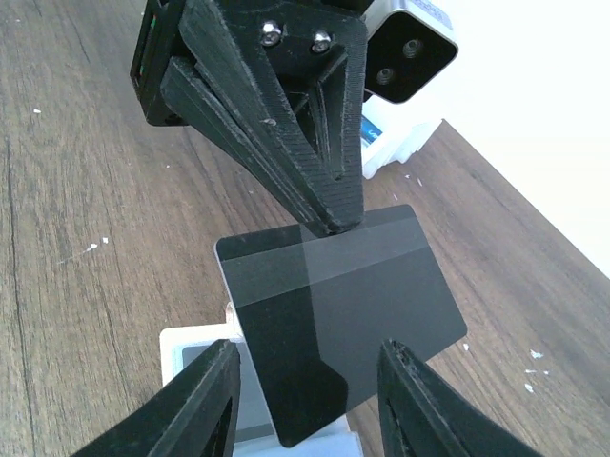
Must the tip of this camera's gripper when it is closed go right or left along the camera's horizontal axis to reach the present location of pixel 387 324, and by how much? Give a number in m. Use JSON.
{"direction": "right", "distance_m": 0.025}

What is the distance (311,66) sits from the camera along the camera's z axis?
13.3cm

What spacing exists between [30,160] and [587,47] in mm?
675

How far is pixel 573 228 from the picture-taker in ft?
1.822

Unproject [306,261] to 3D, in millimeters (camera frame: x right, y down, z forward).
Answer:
(1, 9, 107)

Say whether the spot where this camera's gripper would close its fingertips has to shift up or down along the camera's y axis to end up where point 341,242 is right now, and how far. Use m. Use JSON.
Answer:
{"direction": "up", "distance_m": 0.030}

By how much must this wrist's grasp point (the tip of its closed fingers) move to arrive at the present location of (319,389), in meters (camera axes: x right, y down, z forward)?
(0.003, 0.008, 0.001)

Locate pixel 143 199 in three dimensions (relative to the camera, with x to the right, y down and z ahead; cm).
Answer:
(-11.9, -2.2, 27.7)

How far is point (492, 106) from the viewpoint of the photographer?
0.627m

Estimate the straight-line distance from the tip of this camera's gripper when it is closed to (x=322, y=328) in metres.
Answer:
0.011

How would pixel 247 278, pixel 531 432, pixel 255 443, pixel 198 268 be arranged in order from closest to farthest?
pixel 247 278 → pixel 255 443 → pixel 198 268 → pixel 531 432

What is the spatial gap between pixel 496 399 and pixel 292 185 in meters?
0.274

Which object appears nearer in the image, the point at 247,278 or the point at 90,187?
the point at 247,278

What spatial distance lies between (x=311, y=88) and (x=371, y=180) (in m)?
0.298

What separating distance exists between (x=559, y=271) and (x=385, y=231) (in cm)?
46.0

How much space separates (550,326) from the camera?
38.5 centimetres

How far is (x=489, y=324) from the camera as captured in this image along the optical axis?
1.134ft

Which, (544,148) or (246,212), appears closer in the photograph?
(246,212)

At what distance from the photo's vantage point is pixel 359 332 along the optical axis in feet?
0.358

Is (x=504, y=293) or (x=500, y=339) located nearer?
(x=500, y=339)

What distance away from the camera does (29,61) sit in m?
0.326

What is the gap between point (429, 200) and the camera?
1.503ft

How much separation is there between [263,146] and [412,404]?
80mm

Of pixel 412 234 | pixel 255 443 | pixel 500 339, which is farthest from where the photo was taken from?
pixel 500 339

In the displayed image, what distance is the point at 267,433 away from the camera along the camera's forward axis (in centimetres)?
19.6

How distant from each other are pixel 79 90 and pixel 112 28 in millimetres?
145

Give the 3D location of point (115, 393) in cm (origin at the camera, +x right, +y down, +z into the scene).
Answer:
(-9.5, 8.4, 18.8)
